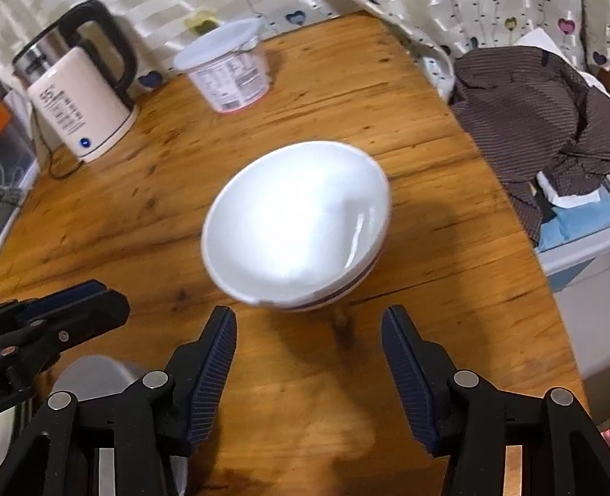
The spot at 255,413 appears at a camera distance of 192 mm.
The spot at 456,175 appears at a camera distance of 236 mm.
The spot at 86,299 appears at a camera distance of 135 mm.
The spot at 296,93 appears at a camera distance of 371 mm.
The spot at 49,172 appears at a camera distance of 554 mm.
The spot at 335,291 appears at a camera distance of 161 mm.
